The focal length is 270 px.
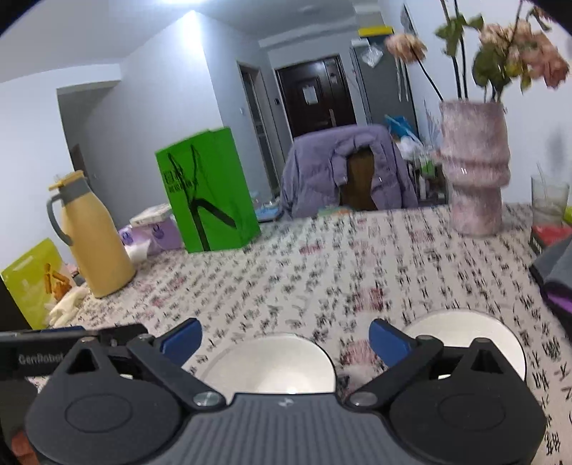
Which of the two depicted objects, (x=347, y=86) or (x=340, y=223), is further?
(x=347, y=86)

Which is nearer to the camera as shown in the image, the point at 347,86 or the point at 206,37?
the point at 206,37

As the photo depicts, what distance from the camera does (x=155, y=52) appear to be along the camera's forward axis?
2.233 metres

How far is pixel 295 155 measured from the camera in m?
1.174

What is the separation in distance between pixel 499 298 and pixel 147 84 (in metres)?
3.769

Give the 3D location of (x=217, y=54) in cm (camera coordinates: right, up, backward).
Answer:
(-83.8, 246.3, -243.4)

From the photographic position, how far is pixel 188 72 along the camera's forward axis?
7.656 ft

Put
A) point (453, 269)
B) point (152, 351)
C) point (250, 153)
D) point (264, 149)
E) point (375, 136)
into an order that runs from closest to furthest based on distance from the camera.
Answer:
1. point (152, 351)
2. point (453, 269)
3. point (375, 136)
4. point (250, 153)
5. point (264, 149)

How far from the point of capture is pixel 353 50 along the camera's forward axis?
7.258 feet

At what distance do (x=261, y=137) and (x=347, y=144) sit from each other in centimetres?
290.2

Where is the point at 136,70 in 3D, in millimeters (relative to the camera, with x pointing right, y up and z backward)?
(-1969, 2458, -2405)

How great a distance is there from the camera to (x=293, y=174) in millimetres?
1194

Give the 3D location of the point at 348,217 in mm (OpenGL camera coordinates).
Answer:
(147, 98, -623)

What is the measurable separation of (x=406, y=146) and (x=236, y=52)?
281.2 centimetres

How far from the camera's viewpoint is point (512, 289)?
0.266 m

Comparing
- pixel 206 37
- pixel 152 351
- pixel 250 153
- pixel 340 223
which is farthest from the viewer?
pixel 250 153

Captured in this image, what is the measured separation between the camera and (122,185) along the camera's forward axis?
11.014ft

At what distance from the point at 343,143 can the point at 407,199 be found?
379 mm

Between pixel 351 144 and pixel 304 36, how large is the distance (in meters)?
4.057

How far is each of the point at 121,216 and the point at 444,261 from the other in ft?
14.650

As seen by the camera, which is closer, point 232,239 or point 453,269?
point 453,269

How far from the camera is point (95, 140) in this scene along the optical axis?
3081 millimetres

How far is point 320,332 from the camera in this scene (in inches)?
12.51
